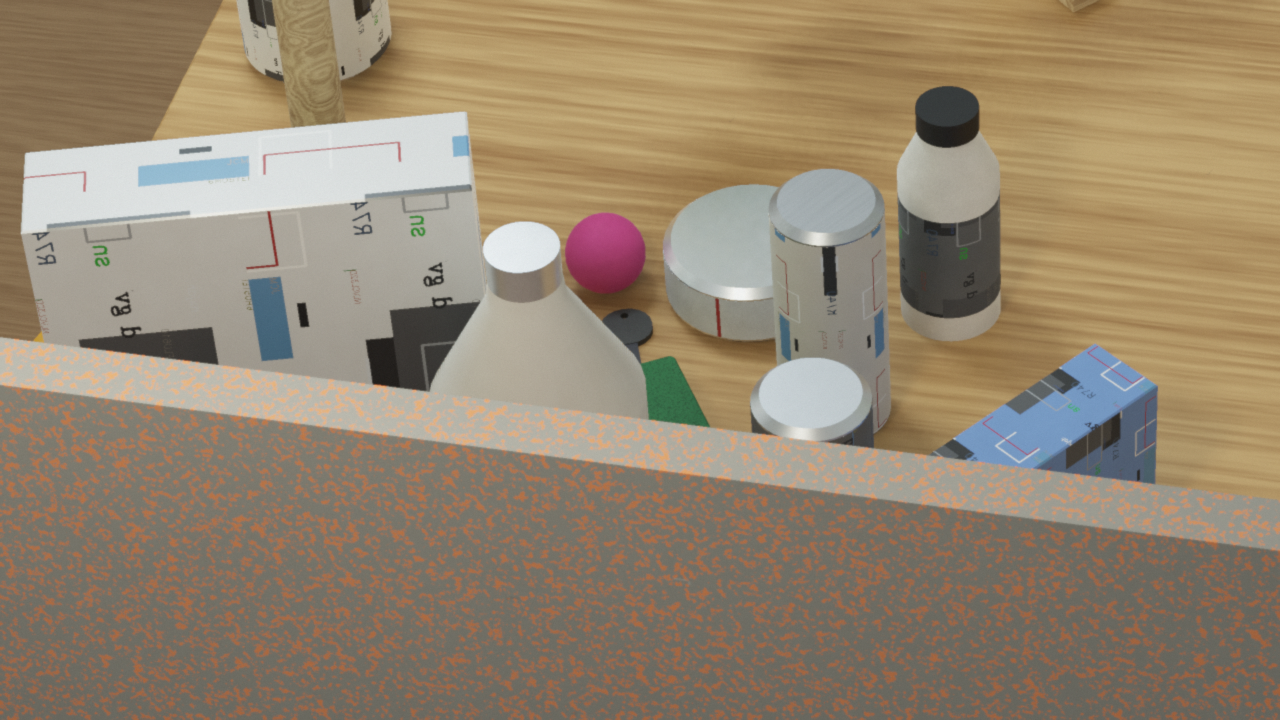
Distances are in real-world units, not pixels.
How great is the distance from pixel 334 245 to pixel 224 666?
1.386ft

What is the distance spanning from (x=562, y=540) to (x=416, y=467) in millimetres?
48

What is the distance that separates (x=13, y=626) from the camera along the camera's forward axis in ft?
4.478

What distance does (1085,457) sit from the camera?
1916 mm

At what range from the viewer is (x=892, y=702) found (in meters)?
1.287

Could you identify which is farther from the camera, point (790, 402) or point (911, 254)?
point (911, 254)

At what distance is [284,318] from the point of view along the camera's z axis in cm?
177.5

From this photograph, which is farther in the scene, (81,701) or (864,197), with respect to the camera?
(864,197)

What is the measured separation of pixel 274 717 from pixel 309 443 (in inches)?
5.02

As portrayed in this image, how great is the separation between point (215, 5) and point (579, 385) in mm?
1846

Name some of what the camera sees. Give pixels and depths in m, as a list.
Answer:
- can (832, 276): 1.960 m
- ball (605, 253): 2.100 m

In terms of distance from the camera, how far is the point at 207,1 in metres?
3.499

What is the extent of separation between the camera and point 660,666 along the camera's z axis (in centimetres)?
130.2

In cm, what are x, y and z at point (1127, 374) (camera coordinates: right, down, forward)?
(21.9, 0.7, 193.2)

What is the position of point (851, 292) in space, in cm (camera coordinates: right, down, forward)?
(9.7, -3.1, 196.9)

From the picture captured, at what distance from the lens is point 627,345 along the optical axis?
209.5 centimetres

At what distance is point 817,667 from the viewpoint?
1285 mm

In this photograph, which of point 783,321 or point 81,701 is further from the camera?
point 783,321
